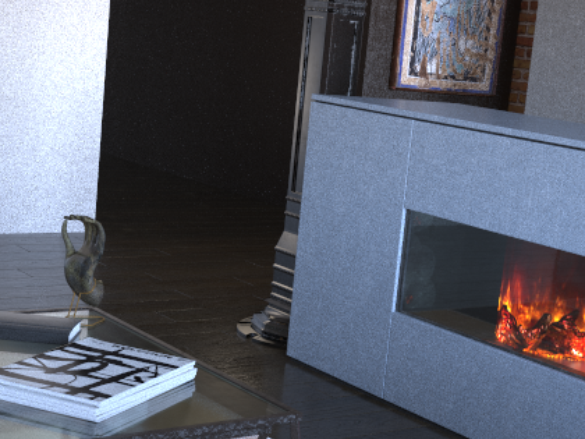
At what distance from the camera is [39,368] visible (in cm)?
206

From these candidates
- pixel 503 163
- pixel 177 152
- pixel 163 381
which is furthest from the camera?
pixel 177 152

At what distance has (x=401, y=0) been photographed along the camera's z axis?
21.7 ft

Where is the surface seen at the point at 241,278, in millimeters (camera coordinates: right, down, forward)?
(-207, 241, 5107)

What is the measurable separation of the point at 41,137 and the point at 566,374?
3.27m

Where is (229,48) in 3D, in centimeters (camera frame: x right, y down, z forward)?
(-38, -105, 766)

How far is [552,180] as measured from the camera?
299 centimetres

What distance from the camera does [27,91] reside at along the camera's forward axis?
5532mm

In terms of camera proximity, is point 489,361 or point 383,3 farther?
point 383,3

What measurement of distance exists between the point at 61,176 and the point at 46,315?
3.32m

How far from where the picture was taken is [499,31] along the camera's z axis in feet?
23.1

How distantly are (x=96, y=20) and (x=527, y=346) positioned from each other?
3.20m

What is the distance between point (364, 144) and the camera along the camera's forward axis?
3.58 m

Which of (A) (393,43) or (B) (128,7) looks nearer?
(A) (393,43)

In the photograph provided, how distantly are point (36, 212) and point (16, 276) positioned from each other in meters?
0.95

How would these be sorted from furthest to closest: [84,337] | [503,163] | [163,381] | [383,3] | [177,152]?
[177,152]
[383,3]
[503,163]
[84,337]
[163,381]

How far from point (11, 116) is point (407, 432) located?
114 inches

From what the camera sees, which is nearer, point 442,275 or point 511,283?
point 511,283

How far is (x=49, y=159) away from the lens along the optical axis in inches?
222

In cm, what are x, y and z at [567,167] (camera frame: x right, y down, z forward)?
(66, -12, 295)

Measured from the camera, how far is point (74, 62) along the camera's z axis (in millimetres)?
5636

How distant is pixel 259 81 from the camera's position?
7.40 metres

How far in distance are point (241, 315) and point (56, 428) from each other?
2582mm
